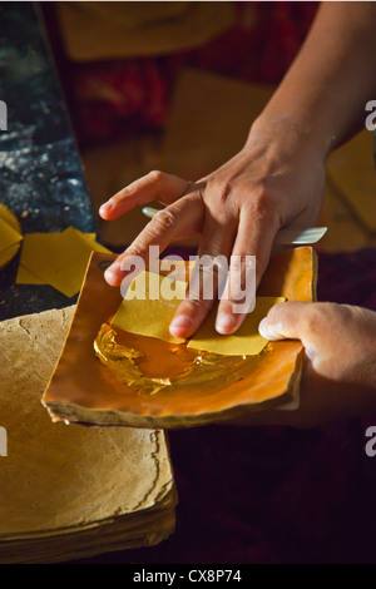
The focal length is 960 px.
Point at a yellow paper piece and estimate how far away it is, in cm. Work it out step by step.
Pixel: (241, 337)
Opposite edges: (187, 346), (285, 300)
Size in the image = sqrt((285 - 187)**2 + (346 - 300)**2) = 108 px
Physical size ~ 5.8 cm
Distance = focal length * physical size / size in the image = 960 * 5.8 / 108 = 51.6 cm
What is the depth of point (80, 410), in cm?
45.1
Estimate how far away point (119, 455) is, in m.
0.485
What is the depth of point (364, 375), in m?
0.500
